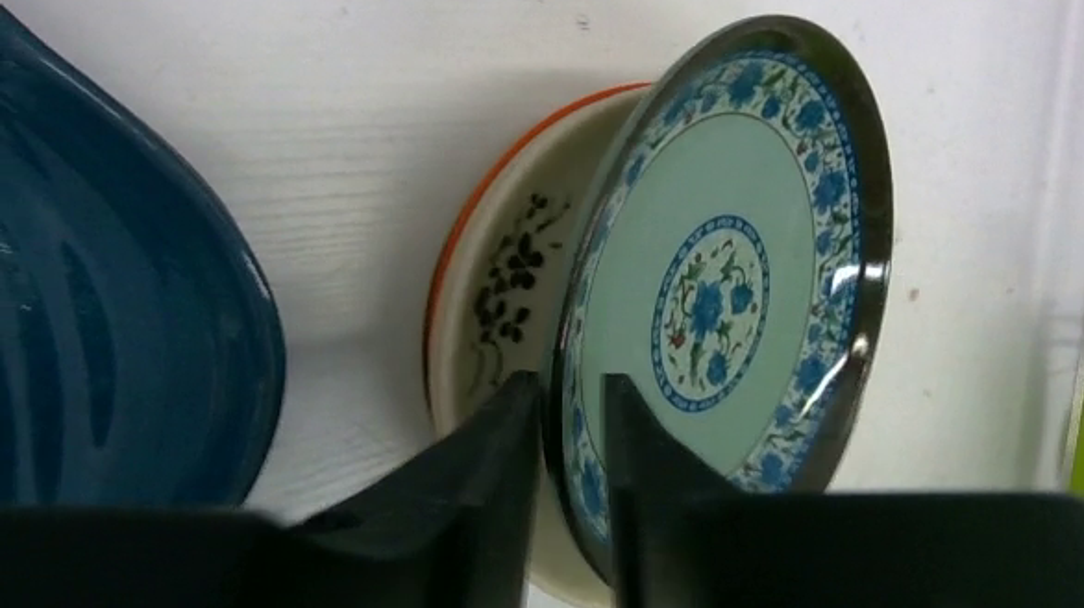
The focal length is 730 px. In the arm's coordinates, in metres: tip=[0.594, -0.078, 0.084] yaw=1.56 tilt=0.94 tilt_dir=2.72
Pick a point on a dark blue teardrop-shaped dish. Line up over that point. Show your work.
Dark blue teardrop-shaped dish: pixel (141, 339)
Where the gripper would land: (565, 385)
Gap right in the image ≈ -0.078 m
Gap up in the image ≈ 0.011 m
Image right, in the arm's axes = (cos(yaw), sin(yaw)) = (cos(1.56), sin(1.56)) = (0.011, 1.000)
Image up, in the arm's axes = (-sin(yaw), cos(yaw)) = (-1.000, 0.011)
Move = gap right × image right + gap up × image up = -0.078 × (0.011, 1.000) + 0.011 × (-1.000, 0.011) = (-0.012, -0.078) m
Target = tip + move = (0.594, -0.078) + (-0.012, -0.078) = (0.582, -0.156) m
Distance to move = √((-0.012)² + (-0.078)²) = 0.079 m
Lined up before moving (within 0.02 m)? 0.079 ≥ 0.02, so no
